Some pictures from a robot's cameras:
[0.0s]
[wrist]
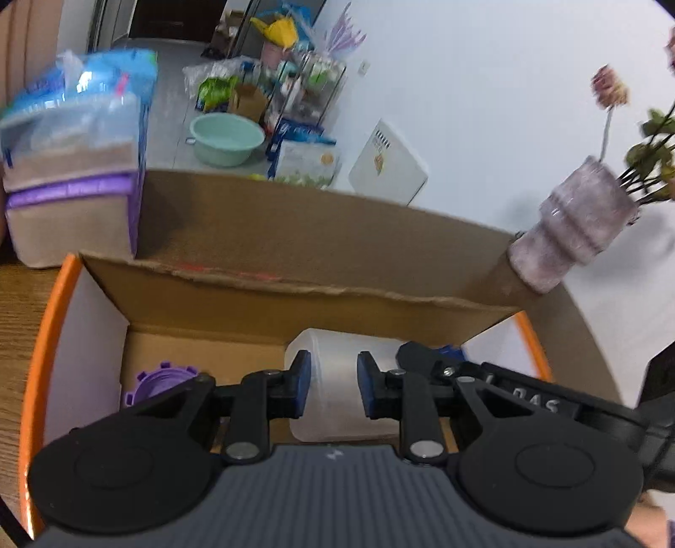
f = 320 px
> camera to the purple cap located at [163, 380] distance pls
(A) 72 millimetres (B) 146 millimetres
(B)
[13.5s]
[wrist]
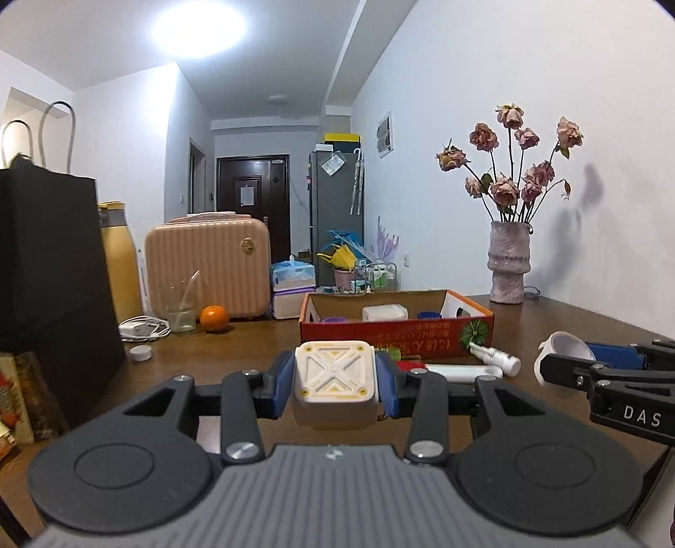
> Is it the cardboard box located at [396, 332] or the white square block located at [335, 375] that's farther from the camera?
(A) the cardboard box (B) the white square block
(A)
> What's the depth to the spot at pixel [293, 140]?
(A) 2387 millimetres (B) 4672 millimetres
(B)
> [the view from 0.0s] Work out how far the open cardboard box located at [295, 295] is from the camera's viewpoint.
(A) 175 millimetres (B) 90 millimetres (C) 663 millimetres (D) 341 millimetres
(A)
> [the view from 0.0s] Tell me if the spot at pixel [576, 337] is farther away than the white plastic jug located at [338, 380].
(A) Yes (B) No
(A)
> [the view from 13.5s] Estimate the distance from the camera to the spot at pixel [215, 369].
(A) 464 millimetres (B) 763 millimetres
(A)
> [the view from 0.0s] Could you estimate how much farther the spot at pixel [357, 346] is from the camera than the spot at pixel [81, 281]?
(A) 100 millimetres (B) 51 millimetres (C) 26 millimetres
(B)
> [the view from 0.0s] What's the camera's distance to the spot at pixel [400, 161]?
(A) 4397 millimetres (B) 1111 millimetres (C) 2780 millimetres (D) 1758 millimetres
(B)
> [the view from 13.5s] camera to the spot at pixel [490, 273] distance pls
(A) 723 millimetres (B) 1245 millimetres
(B)
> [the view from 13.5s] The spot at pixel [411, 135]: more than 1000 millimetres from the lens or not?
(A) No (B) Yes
(B)
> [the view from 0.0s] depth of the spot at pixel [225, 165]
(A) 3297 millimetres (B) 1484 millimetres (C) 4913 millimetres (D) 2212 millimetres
(B)
